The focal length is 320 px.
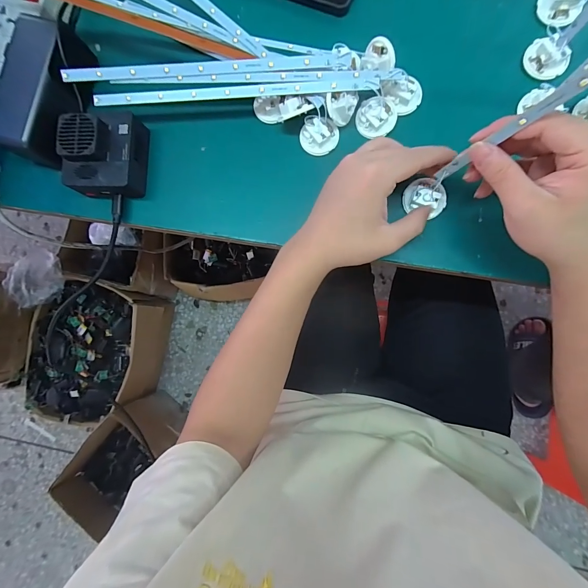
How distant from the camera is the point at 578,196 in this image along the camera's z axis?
20.0 centimetres

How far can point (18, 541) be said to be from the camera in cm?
110.6

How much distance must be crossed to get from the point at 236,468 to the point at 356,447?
5.02 inches

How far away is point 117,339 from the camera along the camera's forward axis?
904 millimetres

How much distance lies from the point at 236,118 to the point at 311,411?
34.6cm

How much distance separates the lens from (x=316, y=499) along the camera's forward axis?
27.9 centimetres

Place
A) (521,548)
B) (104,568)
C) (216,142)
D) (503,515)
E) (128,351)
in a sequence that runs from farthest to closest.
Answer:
(128,351) > (216,142) > (503,515) > (521,548) > (104,568)

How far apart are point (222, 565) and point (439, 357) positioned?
1.209ft

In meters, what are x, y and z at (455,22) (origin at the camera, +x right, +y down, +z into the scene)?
(0.161, -0.272, 0.316)

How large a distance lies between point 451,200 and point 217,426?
0.306 metres

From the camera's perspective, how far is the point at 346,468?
1.023ft

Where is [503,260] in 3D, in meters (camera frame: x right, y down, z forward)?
(0.193, -0.031, 0.292)

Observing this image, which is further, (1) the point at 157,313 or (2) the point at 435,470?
(1) the point at 157,313

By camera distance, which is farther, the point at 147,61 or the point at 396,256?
the point at 147,61

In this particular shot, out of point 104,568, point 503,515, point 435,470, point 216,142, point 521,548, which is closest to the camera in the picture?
point 104,568

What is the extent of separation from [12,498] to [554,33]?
5.924ft

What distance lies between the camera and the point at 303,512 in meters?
0.264

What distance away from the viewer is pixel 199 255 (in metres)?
0.895

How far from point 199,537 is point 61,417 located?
2.959ft

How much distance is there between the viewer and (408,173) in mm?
246

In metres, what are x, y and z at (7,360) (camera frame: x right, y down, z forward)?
(-0.779, 0.182, 0.858)

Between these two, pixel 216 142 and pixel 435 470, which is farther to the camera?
pixel 216 142

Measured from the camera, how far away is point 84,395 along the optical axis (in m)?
0.891
